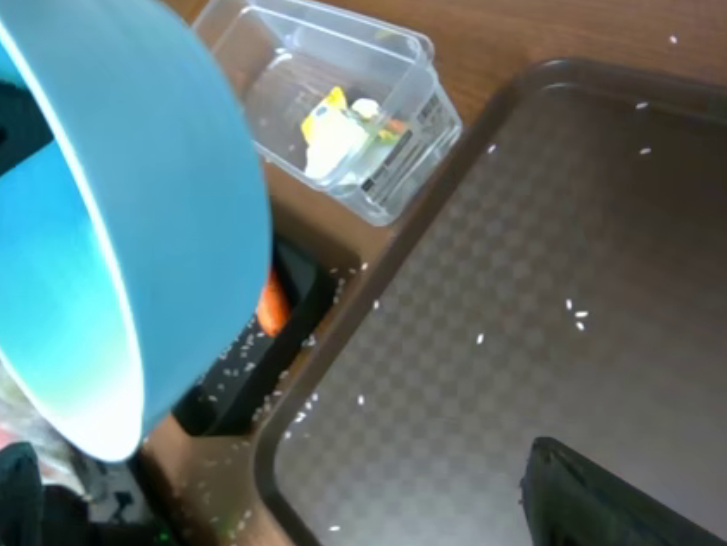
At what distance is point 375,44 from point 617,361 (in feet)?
0.970

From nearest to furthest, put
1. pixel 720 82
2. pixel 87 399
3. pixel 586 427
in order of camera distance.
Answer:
1. pixel 87 399
2. pixel 586 427
3. pixel 720 82

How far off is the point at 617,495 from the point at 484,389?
1.016ft

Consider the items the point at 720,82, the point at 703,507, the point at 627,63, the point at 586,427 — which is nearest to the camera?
the point at 703,507

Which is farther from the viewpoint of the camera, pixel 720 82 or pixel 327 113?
pixel 327 113

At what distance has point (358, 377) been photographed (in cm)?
43.6

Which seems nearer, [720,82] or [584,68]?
[720,82]

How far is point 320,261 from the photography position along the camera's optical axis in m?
0.502

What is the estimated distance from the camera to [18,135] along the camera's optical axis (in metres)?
0.152

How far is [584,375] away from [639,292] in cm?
6.0

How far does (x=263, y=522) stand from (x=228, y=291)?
1.215ft

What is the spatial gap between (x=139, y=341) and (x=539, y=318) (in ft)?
1.079

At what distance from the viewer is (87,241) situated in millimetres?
184

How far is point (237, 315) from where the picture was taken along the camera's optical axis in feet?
0.415

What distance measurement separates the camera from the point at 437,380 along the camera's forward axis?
0.403 metres

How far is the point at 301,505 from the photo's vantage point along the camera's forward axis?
0.419 meters

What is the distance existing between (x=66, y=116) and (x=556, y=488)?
9.9cm

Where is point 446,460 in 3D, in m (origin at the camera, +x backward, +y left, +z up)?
(-0.380, -0.054, -0.124)

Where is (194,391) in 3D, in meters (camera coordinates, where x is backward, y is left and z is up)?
(-0.514, 0.161, -0.112)

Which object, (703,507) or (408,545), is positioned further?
(408,545)

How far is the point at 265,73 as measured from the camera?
648 millimetres

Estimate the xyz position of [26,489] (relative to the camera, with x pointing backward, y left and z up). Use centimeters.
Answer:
(-9.2, 6.0, -3.9)

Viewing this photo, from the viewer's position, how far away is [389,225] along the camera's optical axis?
1.576ft
